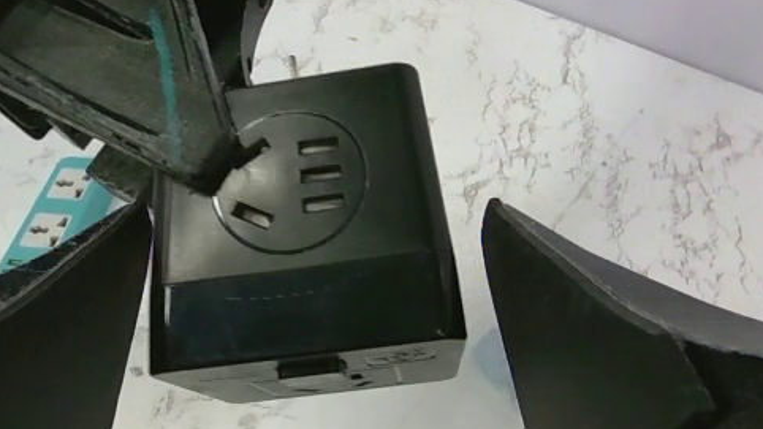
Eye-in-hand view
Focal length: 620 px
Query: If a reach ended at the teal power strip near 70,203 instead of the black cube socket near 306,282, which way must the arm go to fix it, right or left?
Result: right
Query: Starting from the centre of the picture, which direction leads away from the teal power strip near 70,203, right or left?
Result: right
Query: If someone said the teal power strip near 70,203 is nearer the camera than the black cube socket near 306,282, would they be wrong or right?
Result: wrong
